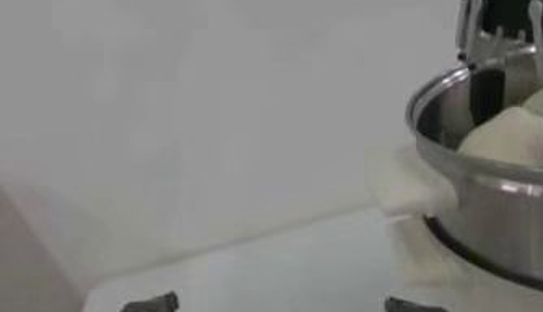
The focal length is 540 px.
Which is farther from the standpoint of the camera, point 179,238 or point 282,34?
point 179,238

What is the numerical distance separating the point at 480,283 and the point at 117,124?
19.31 inches

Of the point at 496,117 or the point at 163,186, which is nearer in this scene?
the point at 496,117

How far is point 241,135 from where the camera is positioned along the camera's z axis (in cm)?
69.1

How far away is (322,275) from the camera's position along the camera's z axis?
0.614 m

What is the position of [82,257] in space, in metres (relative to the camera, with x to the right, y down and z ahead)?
(-0.266, 0.142, 0.741)

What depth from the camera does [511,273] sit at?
0.301m

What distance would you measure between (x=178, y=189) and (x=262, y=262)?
150 millimetres

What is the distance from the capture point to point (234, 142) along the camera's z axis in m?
0.694

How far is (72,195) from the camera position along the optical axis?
70.9cm

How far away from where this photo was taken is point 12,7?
0.624 meters

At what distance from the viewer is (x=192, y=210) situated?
72.4 cm

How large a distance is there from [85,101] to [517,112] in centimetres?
51.2

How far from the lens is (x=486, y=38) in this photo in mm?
340

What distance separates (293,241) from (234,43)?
262 millimetres

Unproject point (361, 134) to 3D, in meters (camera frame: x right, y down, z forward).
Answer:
(0.116, -0.028, 0.698)

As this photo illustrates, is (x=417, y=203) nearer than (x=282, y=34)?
Yes
